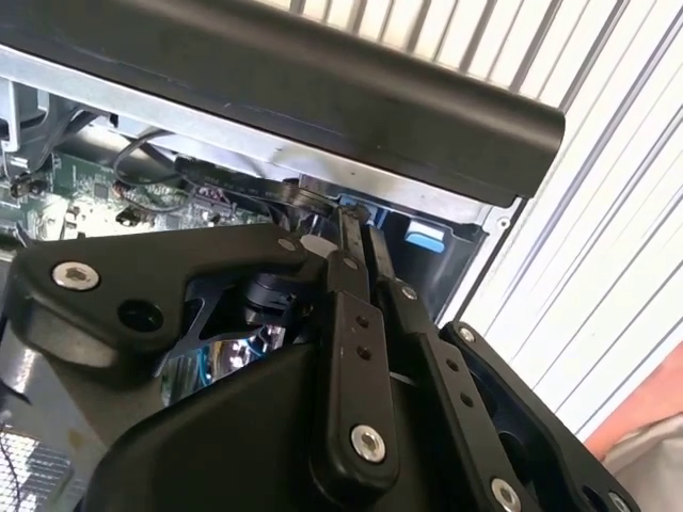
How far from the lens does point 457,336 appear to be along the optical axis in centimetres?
12.0

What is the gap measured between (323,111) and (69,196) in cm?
28.5

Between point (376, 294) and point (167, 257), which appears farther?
point (376, 294)

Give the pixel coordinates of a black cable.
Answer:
[257,185]

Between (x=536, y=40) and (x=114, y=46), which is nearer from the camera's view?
(x=114, y=46)

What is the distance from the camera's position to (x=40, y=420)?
6.8 centimetres

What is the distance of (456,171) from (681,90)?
239mm

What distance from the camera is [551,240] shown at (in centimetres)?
34.6

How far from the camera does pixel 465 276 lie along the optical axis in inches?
7.08

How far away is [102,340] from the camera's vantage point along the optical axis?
65 mm

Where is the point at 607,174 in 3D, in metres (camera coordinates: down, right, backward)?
(-0.060, 0.201, -0.314)

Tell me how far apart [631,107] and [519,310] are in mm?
184

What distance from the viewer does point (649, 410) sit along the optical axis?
544 millimetres

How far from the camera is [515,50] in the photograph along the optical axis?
277 millimetres

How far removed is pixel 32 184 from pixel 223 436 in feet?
1.190

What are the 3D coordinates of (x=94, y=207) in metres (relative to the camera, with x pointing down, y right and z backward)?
(-0.038, -0.199, -0.340)

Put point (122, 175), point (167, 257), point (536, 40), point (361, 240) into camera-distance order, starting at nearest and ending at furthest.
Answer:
point (167, 257) → point (361, 240) → point (536, 40) → point (122, 175)

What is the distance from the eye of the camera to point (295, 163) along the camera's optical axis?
0.515ft
